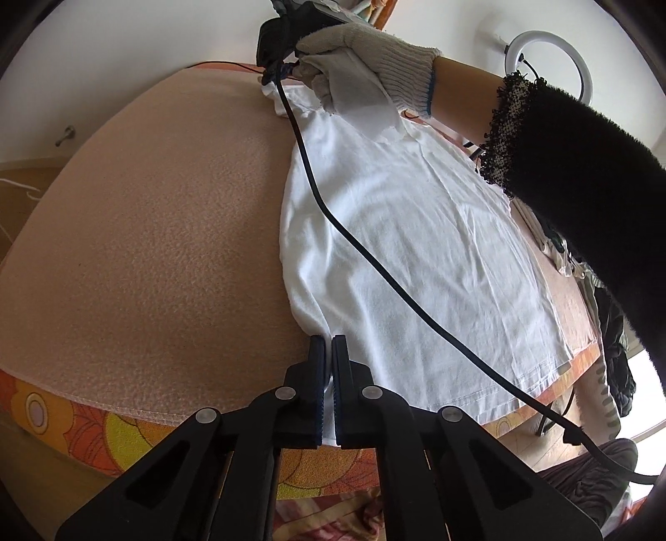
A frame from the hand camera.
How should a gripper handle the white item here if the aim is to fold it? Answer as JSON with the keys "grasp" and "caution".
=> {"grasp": "Pinch the edge of the fabric between the fingertips, then lift and draw it across slowly.", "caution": "Keep the fabric from bunching up and stay clear of the black cable that passes over it."}
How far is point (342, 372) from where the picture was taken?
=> Approximately 0.090 m.
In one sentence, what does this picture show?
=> A wide-angle view shows a black gripper and a gloved hand at a white piece of clothing laid on a tan surface, with a colourful patterned fabric along the near edge.
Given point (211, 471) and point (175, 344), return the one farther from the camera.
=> The farther one is point (175, 344).
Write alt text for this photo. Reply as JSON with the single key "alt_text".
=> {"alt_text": "A black two-fingered gripper at the edge of a white garment on a tan surface, with a gloved hand and a black cable above it."}
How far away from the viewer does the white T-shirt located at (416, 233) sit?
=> Estimated at 0.213 m.
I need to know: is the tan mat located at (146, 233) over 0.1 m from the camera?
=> yes
